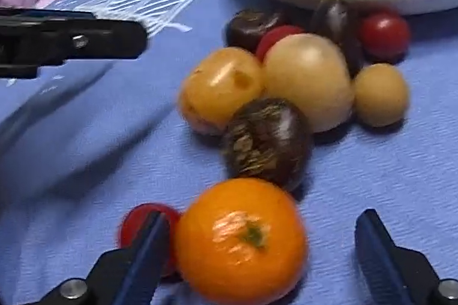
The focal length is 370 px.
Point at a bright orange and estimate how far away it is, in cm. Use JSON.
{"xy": [241, 238], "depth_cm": 10.7}
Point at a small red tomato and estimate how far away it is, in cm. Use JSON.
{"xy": [385, 32], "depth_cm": 18.1}
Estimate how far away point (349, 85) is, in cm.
15.3
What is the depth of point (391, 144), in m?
0.16
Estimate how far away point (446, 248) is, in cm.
12.1
